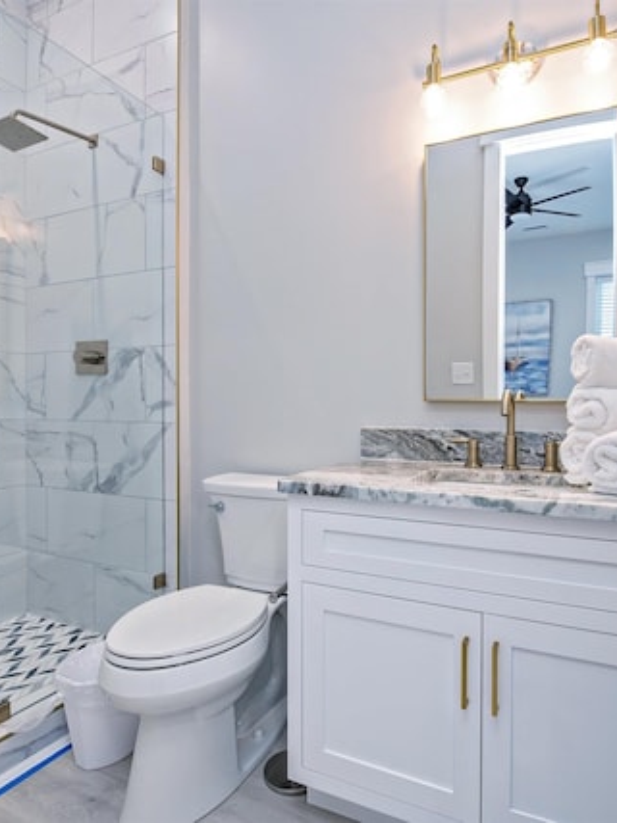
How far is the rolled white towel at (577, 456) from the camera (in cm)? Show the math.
Edge pixels: (582, 430), (570, 484)
Physical size ≈ 13.0 cm
Apparent size = sqrt((582 - 570)^2 + (484 - 430)^2) = 55 px
Focal length ≈ 570 px
Distance from the camera = focal length * physical size / apparent size = 570 * 13.0 / 55 = 134.7 cm
